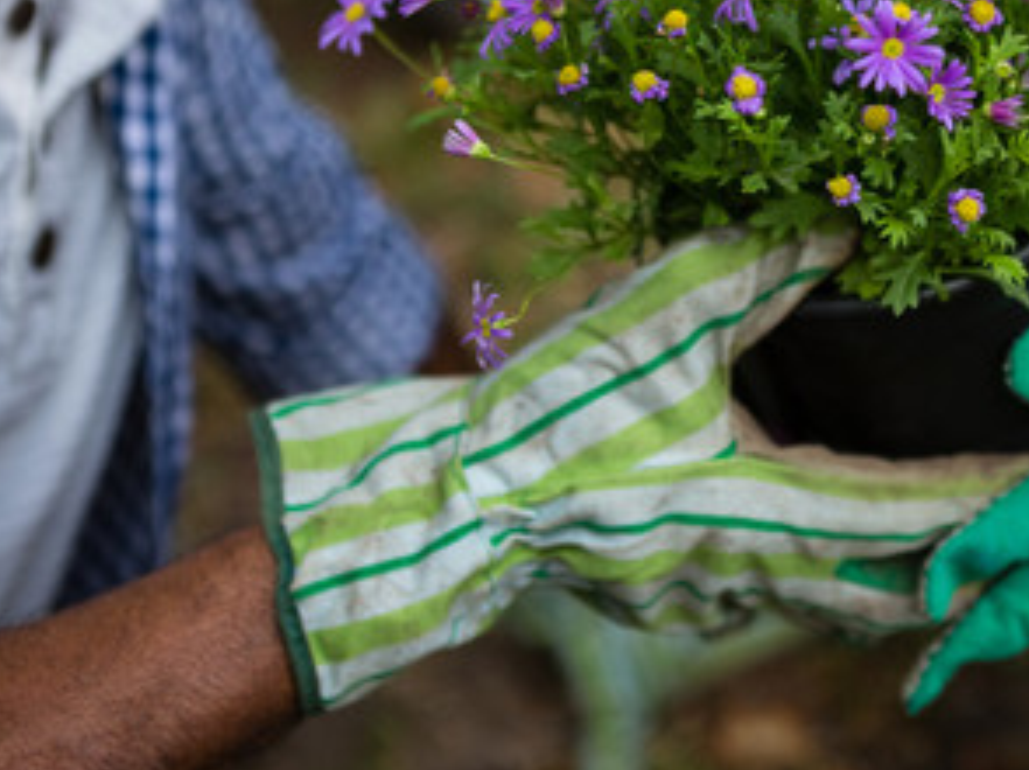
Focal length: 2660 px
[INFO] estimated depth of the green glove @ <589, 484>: 83.1 cm
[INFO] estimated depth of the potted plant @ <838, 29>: 77.1 cm
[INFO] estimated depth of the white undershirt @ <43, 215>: 100.3 cm
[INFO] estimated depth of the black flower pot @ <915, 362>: 83.2 cm
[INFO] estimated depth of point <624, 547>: 84.1 cm
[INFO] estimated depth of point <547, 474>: 83.6 cm
